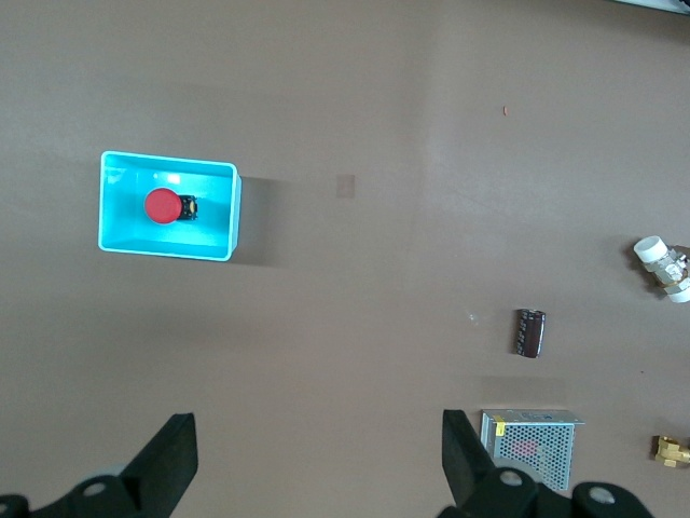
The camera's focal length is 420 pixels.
Input: my fingertips and the red button: how far apart?
Output: approximately 36 centimeters
